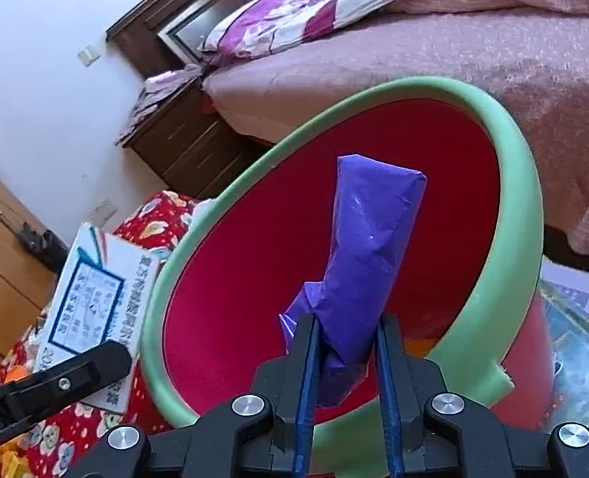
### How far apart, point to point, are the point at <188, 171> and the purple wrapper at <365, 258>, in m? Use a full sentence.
Measured in 3D, the distance from the point at <188, 171> to the purple wrapper at <365, 258> is 1.82 meters.

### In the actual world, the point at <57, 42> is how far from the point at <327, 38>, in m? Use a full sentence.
The distance of the point at <57, 42> from the point at <327, 38> is about 1.52 meters.

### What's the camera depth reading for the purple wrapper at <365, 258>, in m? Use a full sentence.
The purple wrapper at <365, 258> lies at roughly 0.11 meters from the camera.

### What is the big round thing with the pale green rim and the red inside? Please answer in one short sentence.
It looks like a plastic bucket or bin.

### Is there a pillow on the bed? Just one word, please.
Yes

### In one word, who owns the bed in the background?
Unknown

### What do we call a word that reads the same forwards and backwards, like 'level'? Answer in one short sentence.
A word like that is called a palindrome.

